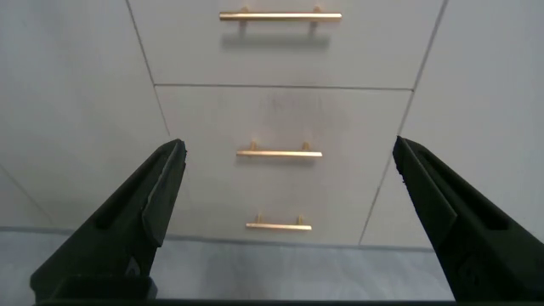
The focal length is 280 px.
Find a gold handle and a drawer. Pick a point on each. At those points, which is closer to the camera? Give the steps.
Gold handle: pixel (299, 226), depth ≈ 69.5 cm
Drawer: pixel (361, 51), depth ≈ 41.9 cm
Comparison: 41.9 < 69.5
Answer: drawer
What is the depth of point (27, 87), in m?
0.483
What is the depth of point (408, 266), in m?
0.781
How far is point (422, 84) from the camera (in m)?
0.457
